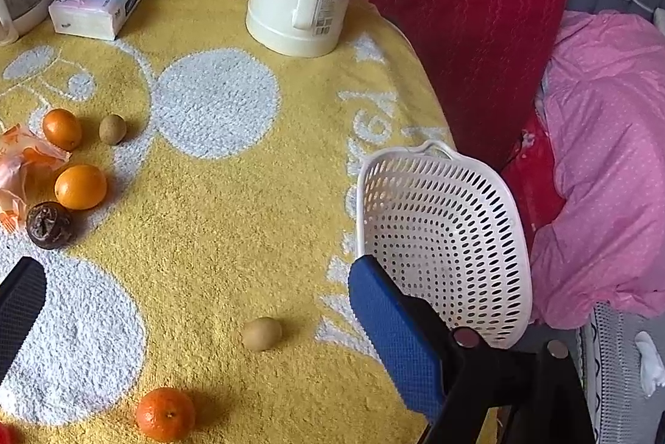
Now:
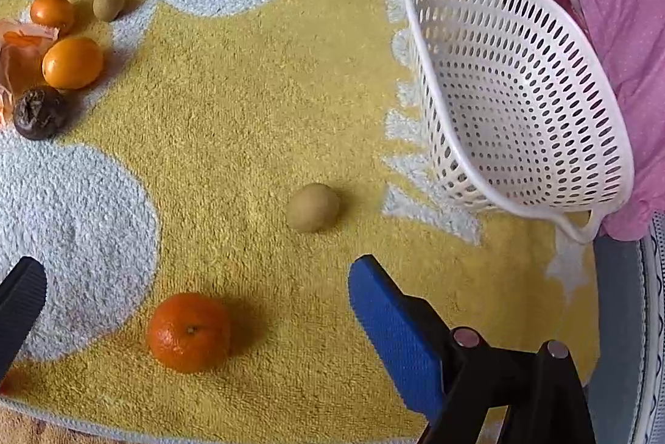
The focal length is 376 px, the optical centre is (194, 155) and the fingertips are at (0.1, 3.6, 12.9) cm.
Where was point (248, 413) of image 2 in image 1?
out of view
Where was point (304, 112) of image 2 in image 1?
[265, 256]
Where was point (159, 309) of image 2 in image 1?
[145, 397]
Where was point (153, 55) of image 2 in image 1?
[148, 188]
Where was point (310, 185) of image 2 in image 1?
[261, 317]
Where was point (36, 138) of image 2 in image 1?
[46, 247]
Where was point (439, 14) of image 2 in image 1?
[388, 182]
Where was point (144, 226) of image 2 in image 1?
[134, 334]
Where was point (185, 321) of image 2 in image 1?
[164, 407]
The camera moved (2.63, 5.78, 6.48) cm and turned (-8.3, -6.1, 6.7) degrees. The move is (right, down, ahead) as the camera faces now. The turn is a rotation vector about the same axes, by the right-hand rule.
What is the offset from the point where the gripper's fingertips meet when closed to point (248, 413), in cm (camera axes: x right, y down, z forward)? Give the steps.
Same point in image 1: out of view, so can't triangulate
Depth by eye ≈ 15.4 cm
Right of the camera ≈ 2.7 cm
Down from the camera ≈ 12.9 cm
From the fingertips = (right, down, depth) - fingertips = (2.7, 12.9, 15.4) - (0.1, 3.6, 12.9) = (2.6, 9.3, 2.5) cm
Would the fingertips close on that exact spot? no
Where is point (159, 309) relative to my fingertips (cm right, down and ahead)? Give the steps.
Same point in image 1: (145, 397)
Lens distortion: large, but it has little effect on this depth
Without the rotation = (145, 397) rotated by (8.3, 6.1, -6.7) degrees = (211, 327)
Shift in x = 211 - 159 = 52 px
Pixels from centre = 211 - 194 = 17 px
Depth = (focal length × move right - pixels from centre × move ahead) / shift = (376 × 2.63 - 17 × 6.48) / 52 = (988.88 - 110.16) / 52 = 878.72 / 52 = 16.9 cm
Right of the camera ≈ -1.6 cm
Down from the camera ≈ 7.4 cm
From the fingertips = (right, down, depth) - fingertips = (-1.6, 7.4, 16.9) - (0.1, 3.6, 12.9) = (-1.7, 3.8, 4.0) cm
Would the fingertips close on that exact spot? no
